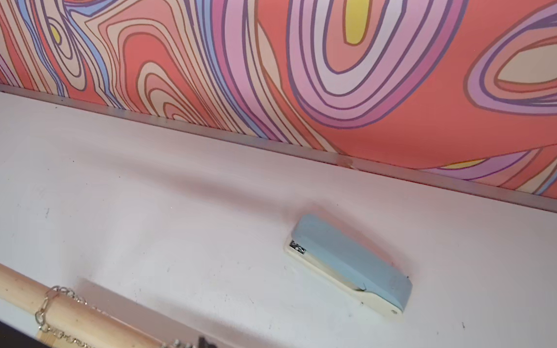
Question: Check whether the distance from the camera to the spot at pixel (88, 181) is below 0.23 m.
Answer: No.

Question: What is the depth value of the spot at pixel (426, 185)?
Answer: 0.554 m.

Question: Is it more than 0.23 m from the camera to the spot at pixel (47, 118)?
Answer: Yes.

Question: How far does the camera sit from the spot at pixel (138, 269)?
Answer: 0.435 m.

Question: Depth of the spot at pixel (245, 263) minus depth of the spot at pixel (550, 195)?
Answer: -0.120 m.

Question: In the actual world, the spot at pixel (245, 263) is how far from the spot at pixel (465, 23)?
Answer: 0.365 m.

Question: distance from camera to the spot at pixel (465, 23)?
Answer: 0.414 m.

